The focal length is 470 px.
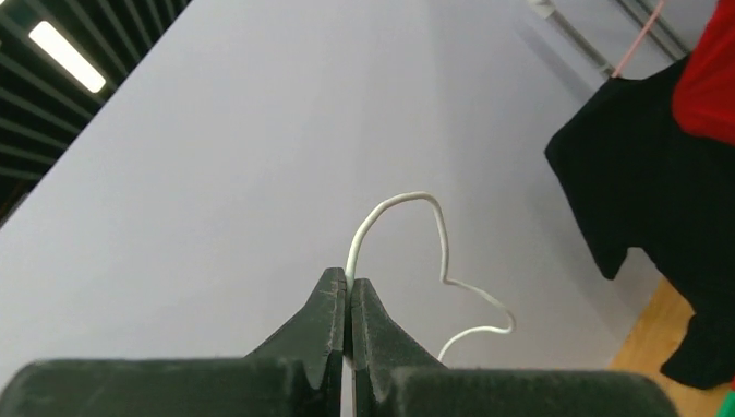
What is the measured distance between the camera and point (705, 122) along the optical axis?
640mm

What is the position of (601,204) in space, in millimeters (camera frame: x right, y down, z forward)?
(340, -5, 696)

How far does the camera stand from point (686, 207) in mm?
680

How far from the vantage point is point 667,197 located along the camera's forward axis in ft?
2.242

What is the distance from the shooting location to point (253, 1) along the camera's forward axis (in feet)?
2.293

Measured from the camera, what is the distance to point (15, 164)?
3.023 m

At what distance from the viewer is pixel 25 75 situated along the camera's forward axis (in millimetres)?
2667

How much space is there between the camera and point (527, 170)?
825 millimetres

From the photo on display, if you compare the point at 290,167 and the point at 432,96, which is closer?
the point at 290,167

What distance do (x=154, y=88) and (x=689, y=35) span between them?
0.918 meters

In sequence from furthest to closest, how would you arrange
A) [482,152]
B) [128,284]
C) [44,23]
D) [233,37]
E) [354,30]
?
[44,23] → [482,152] → [354,30] → [233,37] → [128,284]

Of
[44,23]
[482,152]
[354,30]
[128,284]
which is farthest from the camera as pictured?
[44,23]

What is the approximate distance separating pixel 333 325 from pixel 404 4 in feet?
2.481

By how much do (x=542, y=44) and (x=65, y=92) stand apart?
308.6 cm

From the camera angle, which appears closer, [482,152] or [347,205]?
[347,205]

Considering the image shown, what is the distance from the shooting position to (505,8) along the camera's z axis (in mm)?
816

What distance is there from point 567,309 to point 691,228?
244mm

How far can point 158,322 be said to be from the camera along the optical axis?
65.6cm

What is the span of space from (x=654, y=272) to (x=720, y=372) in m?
0.258

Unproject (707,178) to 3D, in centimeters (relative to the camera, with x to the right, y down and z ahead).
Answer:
(47.4, -4.2, 67.0)

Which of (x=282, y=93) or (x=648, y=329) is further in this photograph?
(x=648, y=329)

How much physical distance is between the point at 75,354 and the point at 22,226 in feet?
0.615

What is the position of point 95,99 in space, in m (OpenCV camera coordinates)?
(-1.804, -0.718, 3.058)
